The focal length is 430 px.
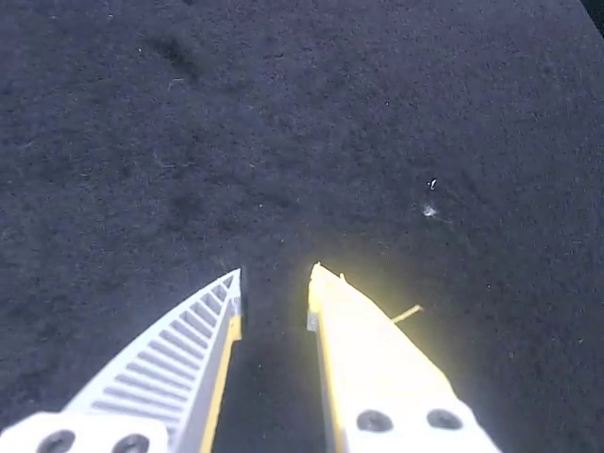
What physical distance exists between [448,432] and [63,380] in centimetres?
13.4

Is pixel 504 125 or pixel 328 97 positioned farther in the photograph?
pixel 504 125

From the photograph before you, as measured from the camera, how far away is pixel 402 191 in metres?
0.24

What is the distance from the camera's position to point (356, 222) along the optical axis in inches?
8.57

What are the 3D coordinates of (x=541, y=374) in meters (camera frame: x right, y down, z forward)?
(0.131, 0.080, 0.233)

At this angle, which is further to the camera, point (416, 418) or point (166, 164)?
point (166, 164)

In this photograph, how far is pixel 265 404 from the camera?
17.4cm

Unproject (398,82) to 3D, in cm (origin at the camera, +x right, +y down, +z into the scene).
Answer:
(5.9, -8.8, 26.0)

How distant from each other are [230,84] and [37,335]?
139 mm

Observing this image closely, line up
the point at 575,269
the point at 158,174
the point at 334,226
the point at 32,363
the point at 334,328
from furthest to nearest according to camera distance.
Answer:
the point at 575,269 > the point at 334,226 > the point at 158,174 > the point at 32,363 > the point at 334,328

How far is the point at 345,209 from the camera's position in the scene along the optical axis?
217 millimetres

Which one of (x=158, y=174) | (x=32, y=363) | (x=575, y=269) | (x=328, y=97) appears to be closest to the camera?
(x=32, y=363)

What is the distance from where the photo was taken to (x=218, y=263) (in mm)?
184

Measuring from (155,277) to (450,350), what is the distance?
14.7 cm

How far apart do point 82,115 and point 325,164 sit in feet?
0.37

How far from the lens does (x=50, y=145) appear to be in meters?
0.17

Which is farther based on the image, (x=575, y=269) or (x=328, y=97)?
(x=575, y=269)

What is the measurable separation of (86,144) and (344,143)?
12.5 centimetres

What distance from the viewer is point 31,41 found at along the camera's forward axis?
181 mm

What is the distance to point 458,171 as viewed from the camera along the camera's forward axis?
25.6 cm

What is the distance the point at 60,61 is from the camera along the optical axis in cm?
18.4

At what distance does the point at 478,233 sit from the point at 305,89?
0.422 feet

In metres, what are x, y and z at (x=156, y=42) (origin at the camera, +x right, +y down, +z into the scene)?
(-0.069, -0.088, 0.204)
